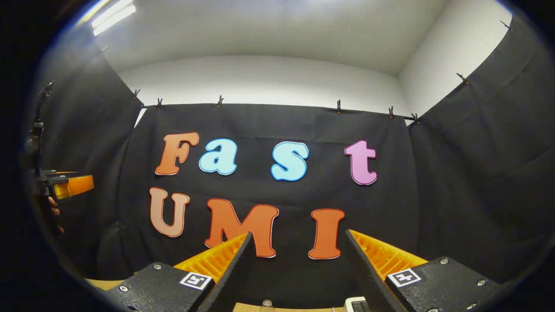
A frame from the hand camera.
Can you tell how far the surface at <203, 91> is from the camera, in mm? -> It's 1571 millimetres away.
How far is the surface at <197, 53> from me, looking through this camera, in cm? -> 169.2 centimetres, roughly.
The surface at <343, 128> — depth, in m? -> Looks like 0.828 metres.
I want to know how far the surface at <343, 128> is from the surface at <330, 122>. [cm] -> I get 7.0 centimetres.
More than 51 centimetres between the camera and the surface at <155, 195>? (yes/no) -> yes
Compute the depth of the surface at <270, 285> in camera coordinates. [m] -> Estimated at 0.572 metres.
